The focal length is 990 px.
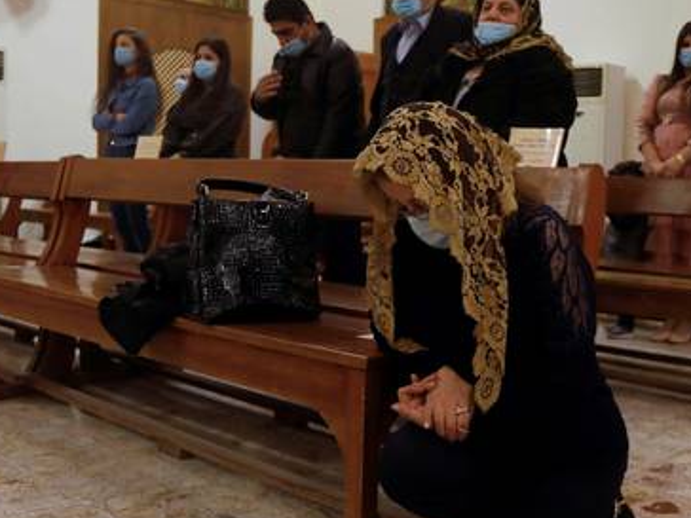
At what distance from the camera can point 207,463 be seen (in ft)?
8.50

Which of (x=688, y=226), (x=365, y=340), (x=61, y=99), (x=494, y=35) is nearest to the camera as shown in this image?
(x=365, y=340)

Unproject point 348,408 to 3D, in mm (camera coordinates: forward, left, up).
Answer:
(1858, -6, -280)

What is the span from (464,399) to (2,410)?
1913 mm

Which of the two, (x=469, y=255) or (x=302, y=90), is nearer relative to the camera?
(x=469, y=255)

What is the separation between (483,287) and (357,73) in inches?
92.9

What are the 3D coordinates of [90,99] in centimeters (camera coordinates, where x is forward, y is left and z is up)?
(913, 229, 144)

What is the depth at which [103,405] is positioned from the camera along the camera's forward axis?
2926 mm

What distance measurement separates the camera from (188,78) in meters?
4.96

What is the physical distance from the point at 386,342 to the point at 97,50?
25.9 feet

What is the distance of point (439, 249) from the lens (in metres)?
1.75

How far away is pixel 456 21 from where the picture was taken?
3239mm

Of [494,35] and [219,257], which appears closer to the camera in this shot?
[219,257]

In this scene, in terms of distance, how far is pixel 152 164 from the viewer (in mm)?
2938

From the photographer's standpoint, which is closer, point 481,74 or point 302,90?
point 481,74

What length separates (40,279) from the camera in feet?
9.65

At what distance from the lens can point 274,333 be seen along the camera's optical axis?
205 cm

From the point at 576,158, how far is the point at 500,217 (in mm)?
6466

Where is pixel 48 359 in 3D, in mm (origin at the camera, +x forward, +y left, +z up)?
(3365, 982, -334)

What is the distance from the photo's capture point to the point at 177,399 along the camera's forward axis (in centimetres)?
325

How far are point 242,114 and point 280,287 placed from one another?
2.75 metres

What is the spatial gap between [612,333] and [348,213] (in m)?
2.89

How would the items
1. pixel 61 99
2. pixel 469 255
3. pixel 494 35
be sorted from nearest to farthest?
pixel 469 255
pixel 494 35
pixel 61 99
